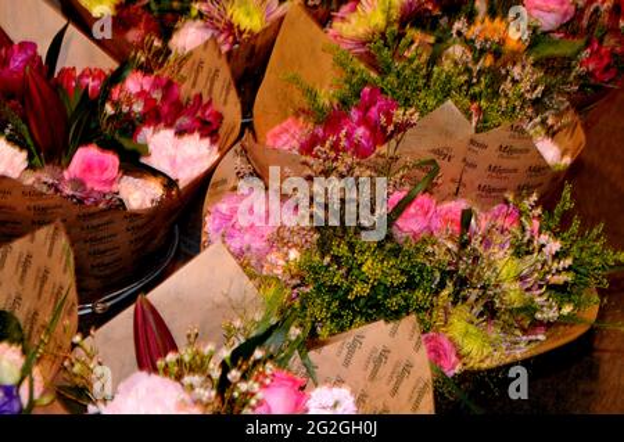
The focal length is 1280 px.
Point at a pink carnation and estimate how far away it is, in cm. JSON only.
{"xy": [150, 396], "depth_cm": 96.1}
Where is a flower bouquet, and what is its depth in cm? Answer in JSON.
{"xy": [236, 358], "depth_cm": 103.1}
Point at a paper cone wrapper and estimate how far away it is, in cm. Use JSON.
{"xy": [336, 359], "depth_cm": 106.9}
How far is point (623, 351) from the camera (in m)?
1.360
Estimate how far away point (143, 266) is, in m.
1.264
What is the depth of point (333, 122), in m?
1.226
